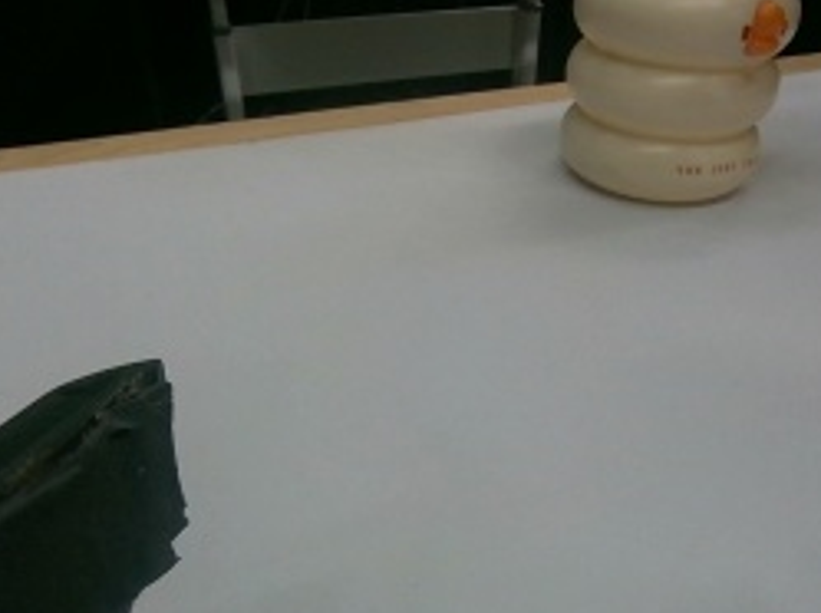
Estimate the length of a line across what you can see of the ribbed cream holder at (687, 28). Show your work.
True size ~ 9.8 cm
Edge pixels: (567, 72), (778, 92)
Size in pixels = sqrt((778 - 567)**2 + (92 - 72)**2) = 212 px
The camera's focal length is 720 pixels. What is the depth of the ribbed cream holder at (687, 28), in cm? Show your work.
Distance from the camera = focal length * true size / size in pixels = 720 * 9.8 / 212 = 33.3 cm
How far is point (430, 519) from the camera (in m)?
0.20
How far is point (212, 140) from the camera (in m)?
0.46
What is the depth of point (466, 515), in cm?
19.6
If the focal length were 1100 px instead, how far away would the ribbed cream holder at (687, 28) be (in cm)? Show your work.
Distance from the camera = focal length * true size / size in pixels = 1100 * 9.8 / 212 = 50.8 cm
